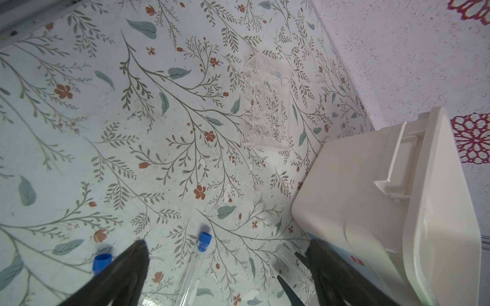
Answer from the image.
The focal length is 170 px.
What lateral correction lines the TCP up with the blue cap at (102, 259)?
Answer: Maybe 12.7 centimetres to the left.
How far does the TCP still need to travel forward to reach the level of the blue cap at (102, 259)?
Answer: 4.9 centimetres more.
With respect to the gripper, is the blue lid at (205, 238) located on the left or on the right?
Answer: Hmm, left.
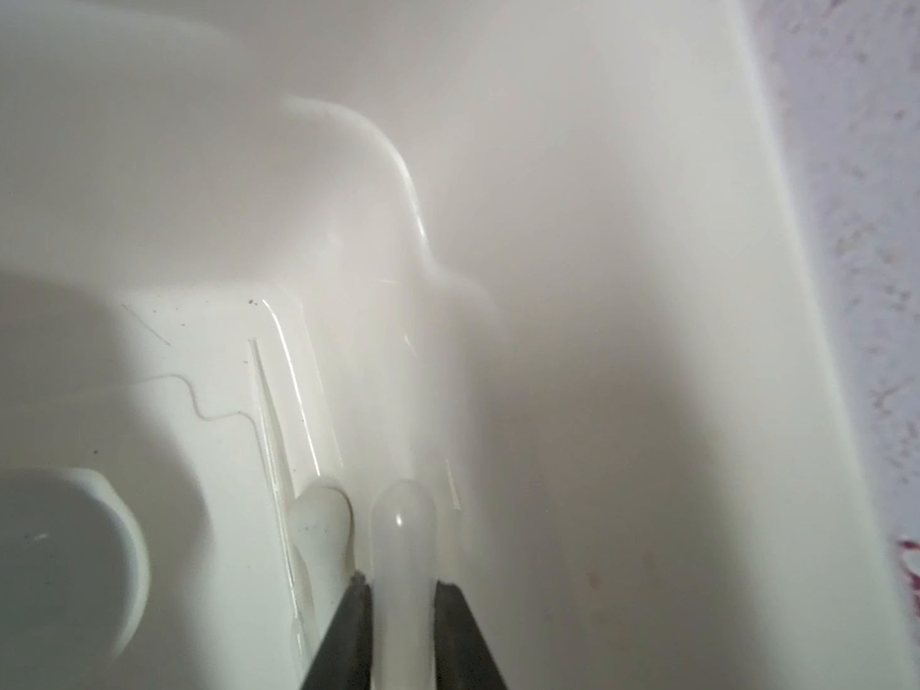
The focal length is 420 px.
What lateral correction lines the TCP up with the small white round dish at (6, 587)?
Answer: Maybe 12.8 centimetres to the left.
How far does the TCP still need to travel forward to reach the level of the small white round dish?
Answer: 3.3 centimetres more.
